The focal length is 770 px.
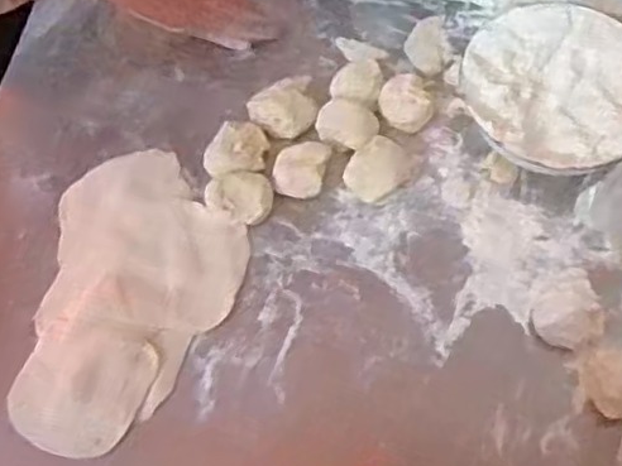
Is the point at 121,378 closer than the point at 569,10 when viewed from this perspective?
Yes

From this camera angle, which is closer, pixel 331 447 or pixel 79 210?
pixel 331 447

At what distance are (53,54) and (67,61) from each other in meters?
0.014

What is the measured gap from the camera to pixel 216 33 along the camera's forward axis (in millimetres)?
763

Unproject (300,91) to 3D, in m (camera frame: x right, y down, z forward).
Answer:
(-0.010, -0.135, 0.731)

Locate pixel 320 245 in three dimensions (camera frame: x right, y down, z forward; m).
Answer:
(0.009, 0.011, 0.672)

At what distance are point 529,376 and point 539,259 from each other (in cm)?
10.5

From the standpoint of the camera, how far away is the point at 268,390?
622 mm

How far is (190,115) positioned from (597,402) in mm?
442

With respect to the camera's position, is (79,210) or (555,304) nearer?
(555,304)

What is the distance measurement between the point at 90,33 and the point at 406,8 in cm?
31.7

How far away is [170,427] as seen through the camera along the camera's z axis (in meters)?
0.613

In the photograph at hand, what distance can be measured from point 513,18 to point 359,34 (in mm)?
164

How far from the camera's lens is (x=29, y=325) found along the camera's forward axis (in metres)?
0.656

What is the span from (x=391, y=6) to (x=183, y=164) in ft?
0.912

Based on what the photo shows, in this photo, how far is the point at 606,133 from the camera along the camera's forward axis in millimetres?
647

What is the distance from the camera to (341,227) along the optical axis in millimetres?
678

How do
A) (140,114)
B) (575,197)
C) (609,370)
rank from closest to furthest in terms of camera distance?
(609,370) < (575,197) < (140,114)

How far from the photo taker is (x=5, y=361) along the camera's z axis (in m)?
0.644

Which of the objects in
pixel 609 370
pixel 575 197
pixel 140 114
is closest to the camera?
pixel 609 370

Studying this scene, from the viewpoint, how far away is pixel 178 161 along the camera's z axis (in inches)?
28.11

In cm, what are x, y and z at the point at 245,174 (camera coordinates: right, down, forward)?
(-5.8, -5.2, 69.0)

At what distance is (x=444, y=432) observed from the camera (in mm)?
596
